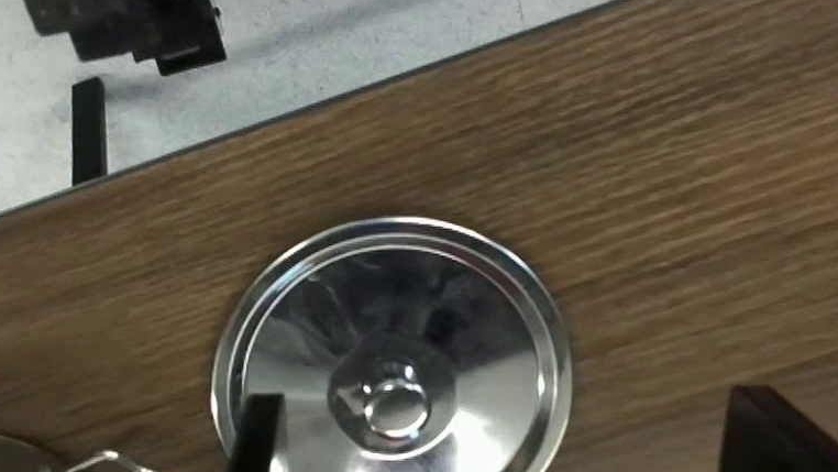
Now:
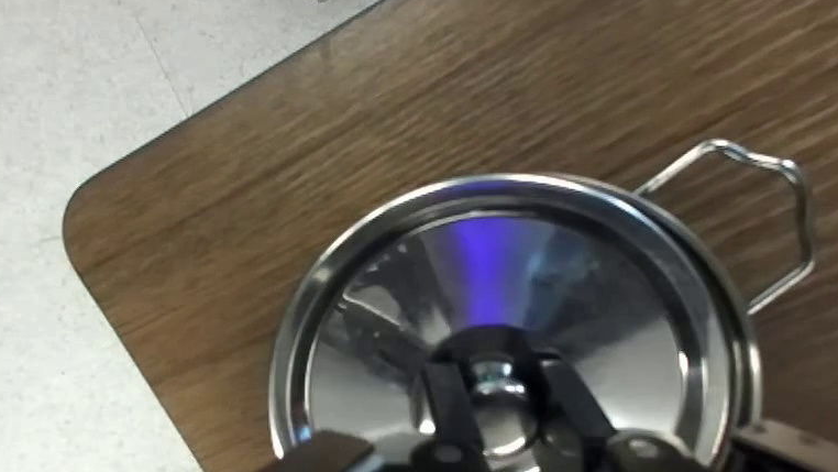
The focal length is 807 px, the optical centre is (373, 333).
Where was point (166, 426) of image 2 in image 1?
out of view
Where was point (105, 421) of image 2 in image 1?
out of view
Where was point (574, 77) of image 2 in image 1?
[39, 344]
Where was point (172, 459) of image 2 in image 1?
out of view
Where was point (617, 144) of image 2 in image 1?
[77, 402]
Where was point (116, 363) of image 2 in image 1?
out of view
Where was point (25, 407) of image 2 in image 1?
out of view
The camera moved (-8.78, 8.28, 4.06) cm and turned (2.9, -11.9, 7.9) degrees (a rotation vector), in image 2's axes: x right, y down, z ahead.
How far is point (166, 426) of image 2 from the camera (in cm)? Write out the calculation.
Same point in image 1: out of view, so can't triangulate
Estimated depth: about 101.4 cm
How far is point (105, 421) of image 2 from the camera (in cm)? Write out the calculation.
Same point in image 1: out of view, so can't triangulate
Estimated depth: about 102.1 cm
